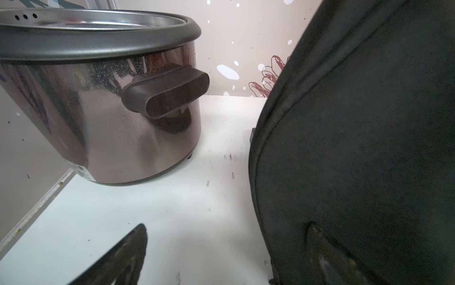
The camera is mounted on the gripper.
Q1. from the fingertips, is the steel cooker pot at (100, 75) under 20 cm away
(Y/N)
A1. Y

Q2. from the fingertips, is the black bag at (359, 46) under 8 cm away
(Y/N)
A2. N

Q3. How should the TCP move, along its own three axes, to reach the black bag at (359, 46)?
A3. 5.3 cm right, 9.0 cm up, 1.0 cm forward

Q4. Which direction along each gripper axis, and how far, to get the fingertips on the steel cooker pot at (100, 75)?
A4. 9.5 cm left, 7.4 cm up, 6.6 cm forward

